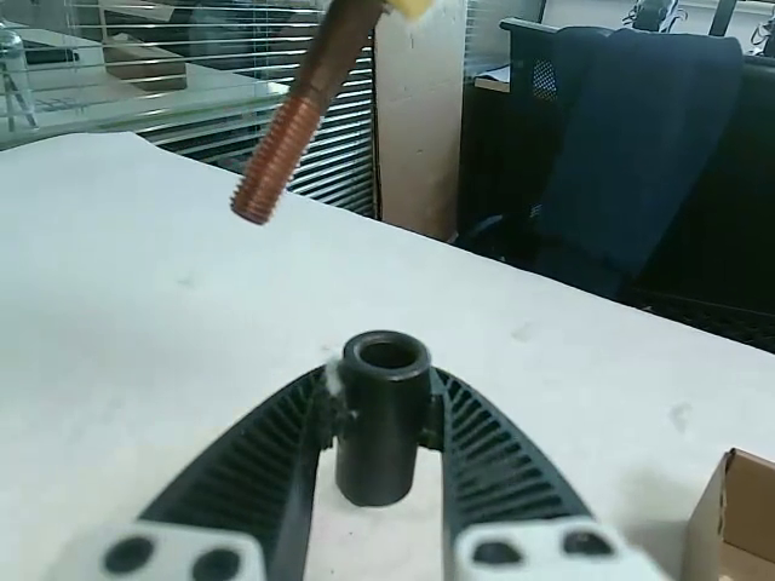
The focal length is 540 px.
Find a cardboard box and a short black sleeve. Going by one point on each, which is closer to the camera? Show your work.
Cardboard box: pixel (735, 524), depth ≈ 24.9 cm
Short black sleeve: pixel (385, 424), depth ≈ 11.7 cm
Compare the depths: 11.7 < 24.9
Answer: short black sleeve
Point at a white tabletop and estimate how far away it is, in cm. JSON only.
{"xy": [135, 292], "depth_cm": 40.4}
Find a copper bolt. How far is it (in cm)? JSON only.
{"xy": [297, 115], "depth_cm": 10.8}
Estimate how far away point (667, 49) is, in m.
0.435
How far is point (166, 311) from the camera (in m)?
0.385
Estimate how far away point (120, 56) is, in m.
0.788
